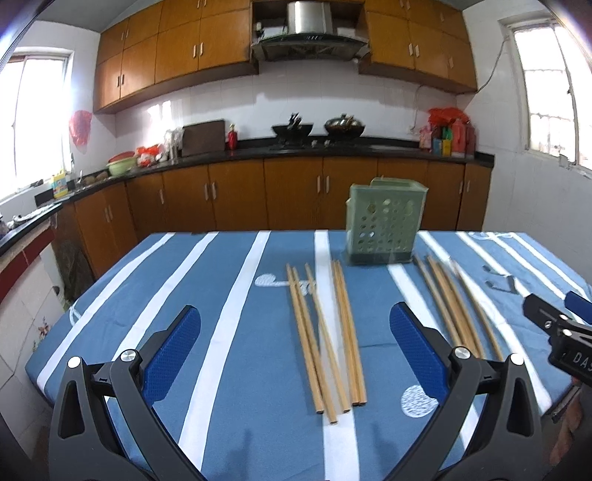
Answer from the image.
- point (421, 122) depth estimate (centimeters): 173
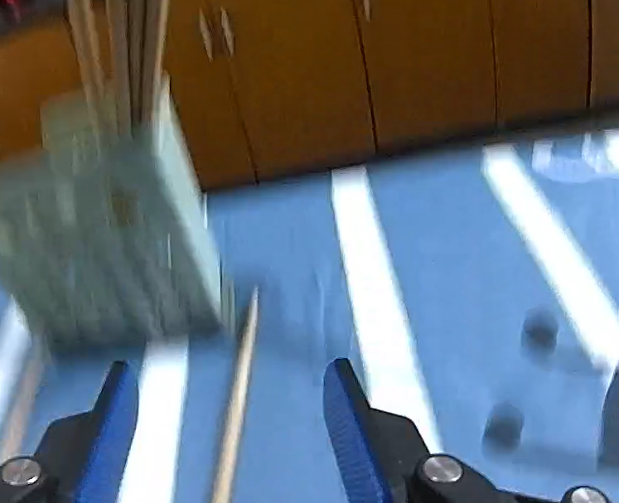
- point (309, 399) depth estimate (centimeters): 26
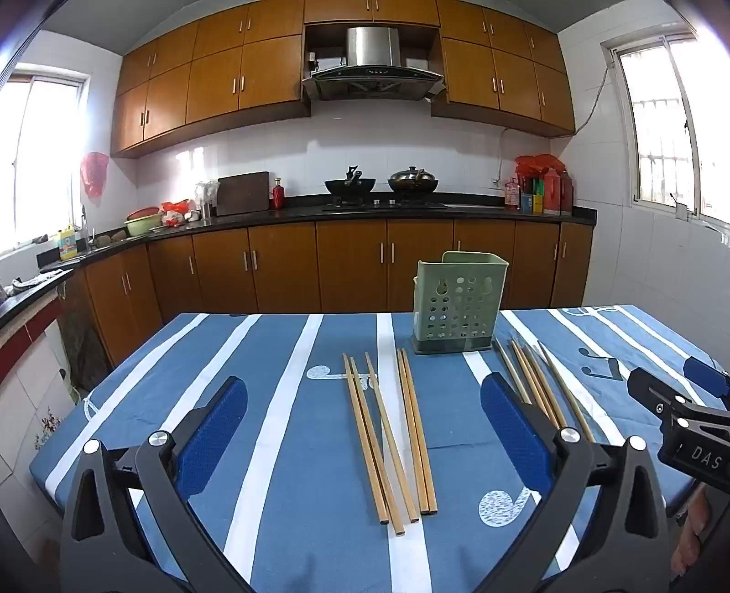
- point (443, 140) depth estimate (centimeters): 179
